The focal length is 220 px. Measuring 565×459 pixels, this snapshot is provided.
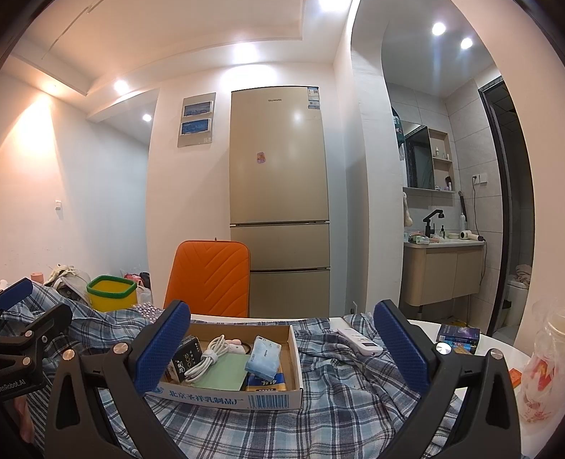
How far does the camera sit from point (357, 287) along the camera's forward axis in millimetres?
1365

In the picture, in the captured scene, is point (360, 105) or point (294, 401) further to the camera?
point (360, 105)

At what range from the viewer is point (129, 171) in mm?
2687

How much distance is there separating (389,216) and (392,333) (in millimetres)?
1241

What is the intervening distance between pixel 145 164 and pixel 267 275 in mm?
3193

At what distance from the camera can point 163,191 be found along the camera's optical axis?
163.0 cm

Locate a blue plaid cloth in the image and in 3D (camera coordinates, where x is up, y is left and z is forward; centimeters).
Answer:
[340, 393], at (-21.5, -7.6, 22.3)

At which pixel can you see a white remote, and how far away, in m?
(360,341), 0.324 m

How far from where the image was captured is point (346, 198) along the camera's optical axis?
1.60 metres

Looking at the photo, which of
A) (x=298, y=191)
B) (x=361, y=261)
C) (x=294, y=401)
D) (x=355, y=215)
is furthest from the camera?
(x=355, y=215)

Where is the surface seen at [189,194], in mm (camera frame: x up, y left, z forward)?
(286, 735, 1628)

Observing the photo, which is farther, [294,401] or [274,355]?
[274,355]

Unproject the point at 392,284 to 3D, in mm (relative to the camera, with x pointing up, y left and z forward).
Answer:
(-329, -665, 1185)

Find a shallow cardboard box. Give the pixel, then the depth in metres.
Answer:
[229,398], 0.200 metres

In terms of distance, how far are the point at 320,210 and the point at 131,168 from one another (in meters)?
3.11

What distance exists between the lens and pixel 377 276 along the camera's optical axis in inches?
46.67

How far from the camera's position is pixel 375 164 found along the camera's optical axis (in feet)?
3.85

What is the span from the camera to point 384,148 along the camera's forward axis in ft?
3.83

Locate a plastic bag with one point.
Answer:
(544, 364)

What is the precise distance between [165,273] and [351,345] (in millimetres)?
1744

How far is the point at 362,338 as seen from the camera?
1.109 feet

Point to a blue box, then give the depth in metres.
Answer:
[458, 334], 0.287 metres
